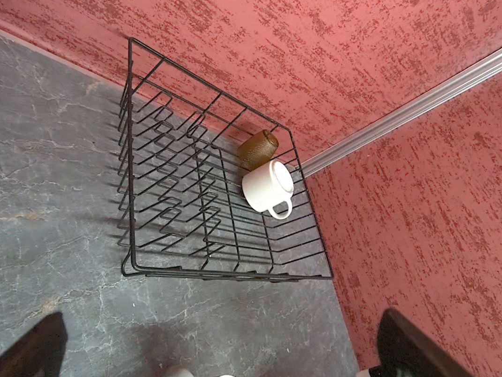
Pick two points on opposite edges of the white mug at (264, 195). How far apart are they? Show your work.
Actual span ~ 10.1 cm
Opposite edges: (250, 204), (292, 181)
Apparent span = sqrt((292 - 250)**2 + (204 - 181)**2) = 48 px
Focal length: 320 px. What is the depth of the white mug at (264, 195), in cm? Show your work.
Distance = focal length * actual span / apparent span = 320 * 10.1 / 48 = 67.3 cm
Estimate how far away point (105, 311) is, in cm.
39.8
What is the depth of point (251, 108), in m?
0.680
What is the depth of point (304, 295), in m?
0.727
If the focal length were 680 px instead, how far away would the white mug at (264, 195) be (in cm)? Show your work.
Distance = focal length * actual span / apparent span = 680 * 10.1 / 48 = 143.1 cm
